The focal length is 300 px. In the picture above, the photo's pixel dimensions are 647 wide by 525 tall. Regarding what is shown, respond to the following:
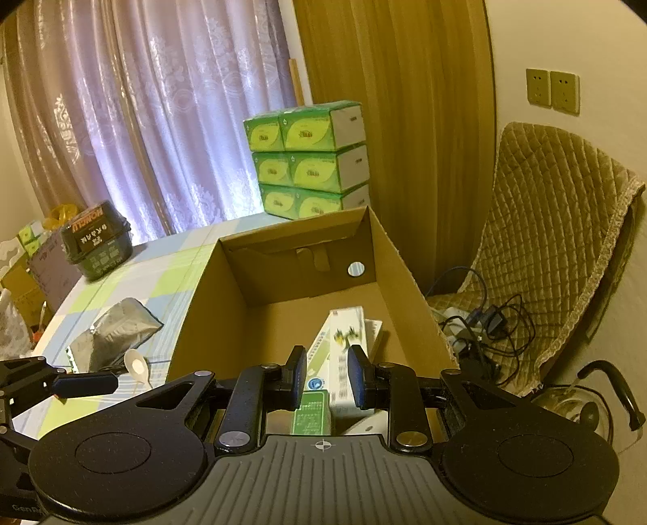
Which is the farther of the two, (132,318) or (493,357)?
(493,357)

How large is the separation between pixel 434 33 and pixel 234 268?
28.40 inches

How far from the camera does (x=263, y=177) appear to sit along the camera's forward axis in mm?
680

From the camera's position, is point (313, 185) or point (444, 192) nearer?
point (313, 185)

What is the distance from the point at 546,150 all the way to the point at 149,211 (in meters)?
1.76

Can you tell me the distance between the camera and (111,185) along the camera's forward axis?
4.487ft

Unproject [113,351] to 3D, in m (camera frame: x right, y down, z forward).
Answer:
(-0.344, 0.121, 0.410)

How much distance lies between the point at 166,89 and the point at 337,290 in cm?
145.6

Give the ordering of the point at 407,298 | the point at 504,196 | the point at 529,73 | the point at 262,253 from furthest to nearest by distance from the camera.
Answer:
the point at 504,196 → the point at 529,73 → the point at 262,253 → the point at 407,298

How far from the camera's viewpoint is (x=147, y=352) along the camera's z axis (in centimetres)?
42.8

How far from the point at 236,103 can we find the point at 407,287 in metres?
1.43

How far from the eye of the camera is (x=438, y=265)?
0.93m

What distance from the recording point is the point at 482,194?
798 mm

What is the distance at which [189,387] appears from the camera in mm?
81

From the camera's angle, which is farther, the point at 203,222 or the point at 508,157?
the point at 203,222

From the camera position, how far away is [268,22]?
104.0 cm

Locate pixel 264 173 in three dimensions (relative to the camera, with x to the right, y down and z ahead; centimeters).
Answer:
(-13.0, -24.6, 66.9)

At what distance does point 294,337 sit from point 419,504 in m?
0.38

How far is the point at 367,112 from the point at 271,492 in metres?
0.75

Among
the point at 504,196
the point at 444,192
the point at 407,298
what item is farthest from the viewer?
the point at 444,192

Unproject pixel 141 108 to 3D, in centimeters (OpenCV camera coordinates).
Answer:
(-92.5, -88.4, 118.1)

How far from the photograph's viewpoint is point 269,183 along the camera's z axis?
67.6cm

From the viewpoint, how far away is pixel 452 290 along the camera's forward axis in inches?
37.82
